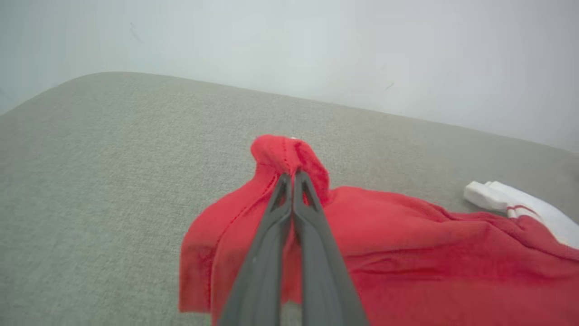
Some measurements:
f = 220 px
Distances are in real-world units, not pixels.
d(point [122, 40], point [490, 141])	76.9 centimeters
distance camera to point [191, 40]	46.5 centimeters
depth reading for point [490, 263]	15.9 centimeters
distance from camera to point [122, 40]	46.8 centimeters
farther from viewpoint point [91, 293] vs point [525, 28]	point [525, 28]
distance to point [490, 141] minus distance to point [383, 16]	-6.3 centimeters
